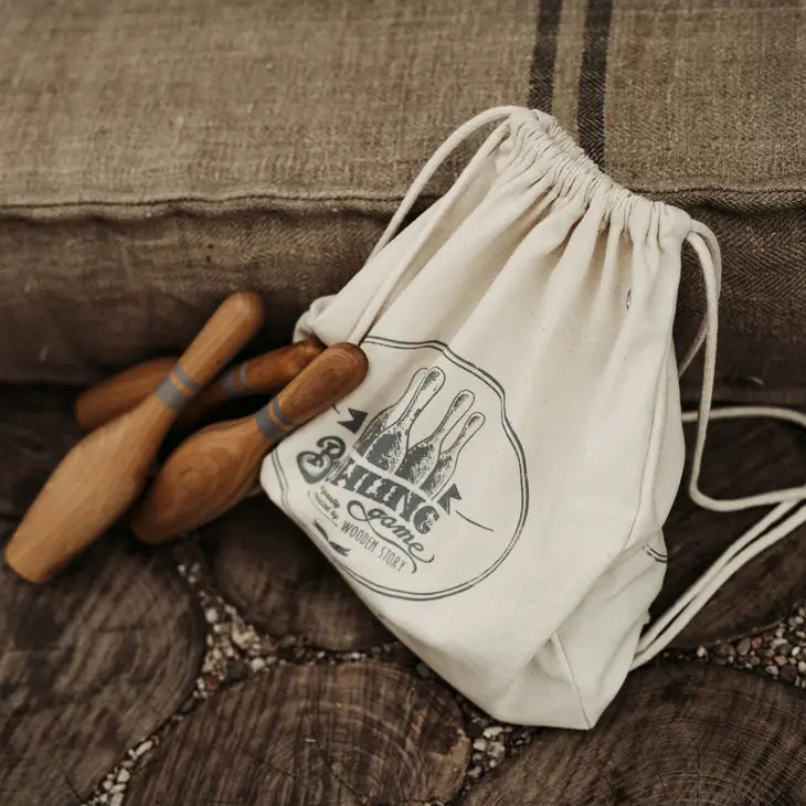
how far away is the wooden bowling pin at (123, 452) from the camera in this shot
Roughly is fine. Reply in plain English.
The depth is 76cm.
distance from camera to point (24, 555)? Roughly is fine. Reply in plain English.
About 76cm.
the depth at point (118, 215)? Roughly is fine. Reply in plain English.
Maybe 76cm.
